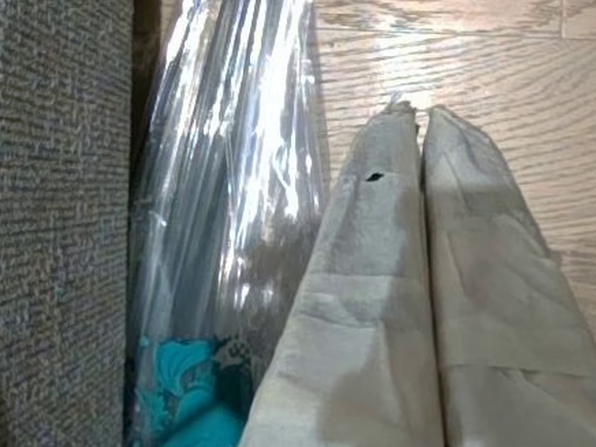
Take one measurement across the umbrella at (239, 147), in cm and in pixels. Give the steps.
Actual size ≈ 11.0 cm
Opposite edges: (149, 132), (324, 161)
Size in pixels = √((324 - 149)² + (161 - 132)²) = 177 px
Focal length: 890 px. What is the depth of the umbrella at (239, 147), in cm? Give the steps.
Distance from the camera = focal length × actual size / size in pixels = 890 × 11.0 / 177 = 55.3 cm
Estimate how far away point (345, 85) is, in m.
0.593
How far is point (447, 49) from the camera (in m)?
0.589
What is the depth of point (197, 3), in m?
0.564
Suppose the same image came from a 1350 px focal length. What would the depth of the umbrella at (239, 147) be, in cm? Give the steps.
Distance from the camera = focal length × actual size / size in pixels = 1350 × 11.0 / 177 = 83.9 cm
